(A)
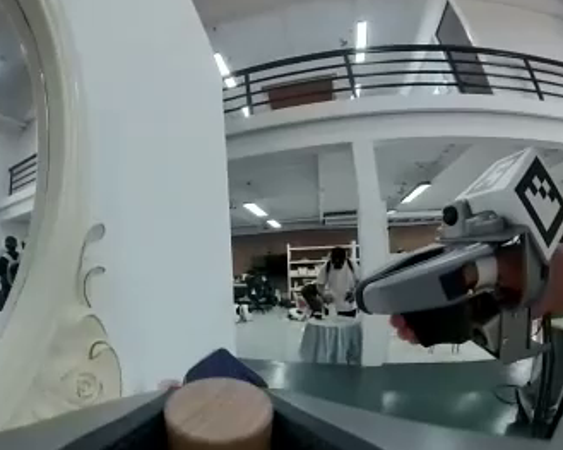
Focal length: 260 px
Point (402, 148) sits 3.0 meters from the camera.
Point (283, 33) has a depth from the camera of 3.7 meters.
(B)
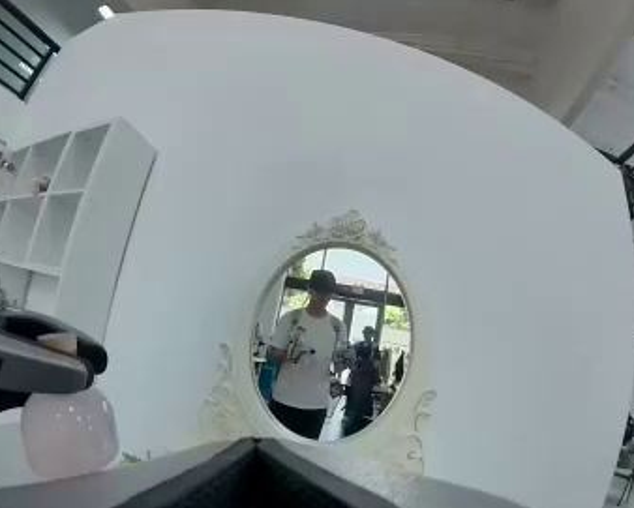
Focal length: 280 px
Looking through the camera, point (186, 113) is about 1.1 meters away.
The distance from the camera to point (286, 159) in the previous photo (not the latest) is 3.2 meters.
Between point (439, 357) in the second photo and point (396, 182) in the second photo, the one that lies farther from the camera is point (396, 182) in the second photo.
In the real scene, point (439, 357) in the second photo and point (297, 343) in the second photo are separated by 0.4 meters, point to point.
